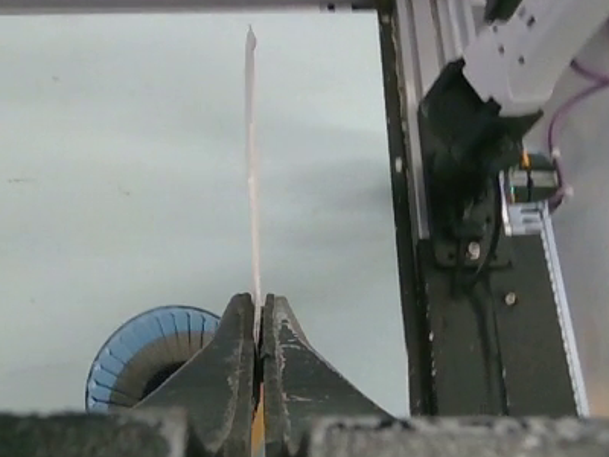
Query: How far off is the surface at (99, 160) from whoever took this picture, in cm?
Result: The camera is 62.5 cm from the surface at (99, 160).
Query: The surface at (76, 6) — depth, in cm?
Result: Around 79.4 cm.
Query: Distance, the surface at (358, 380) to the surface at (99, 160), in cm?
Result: Just about 35.2 cm.
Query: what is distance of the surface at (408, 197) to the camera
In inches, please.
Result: Its depth is about 24.2 in.
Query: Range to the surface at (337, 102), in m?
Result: I'd say 0.667 m.
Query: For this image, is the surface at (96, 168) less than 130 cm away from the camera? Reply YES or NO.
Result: YES
